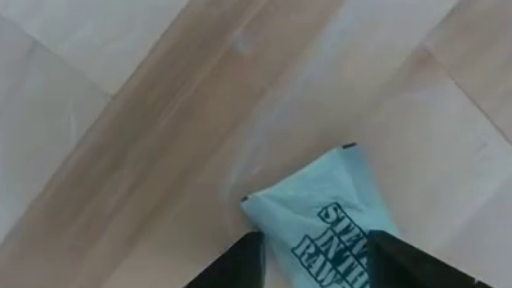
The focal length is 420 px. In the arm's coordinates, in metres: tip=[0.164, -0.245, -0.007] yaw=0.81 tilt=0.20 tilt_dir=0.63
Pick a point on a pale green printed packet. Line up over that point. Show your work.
Pale green printed packet: at (328, 251)
Where the gripper would land: (311, 244)
Gap right in the picture: about 0.004 m
Gap up in the picture: about -0.003 m
Picture right, in the arm's axes = (cos(yaw), sin(yaw)) = (cos(0.81), sin(0.81)) = (0.689, 0.724)
Picture up, in the arm's axes = (-sin(yaw), cos(yaw)) = (-0.724, 0.689)
Move = gap right * picture right + gap up * picture up = 0.004 * (0.689, 0.724) + (-0.003) * (-0.724, 0.689) = (0.005, 0.001) m
Goal = tip + move = (0.164, -0.245) + (0.005, 0.001) = (0.169, -0.244) m
Distance to move = sqrt(0.005^2 + 0.001^2) = 0.005 m
Lined up to begin with (within 0.02 m)? 0.005 < 0.02, so yes
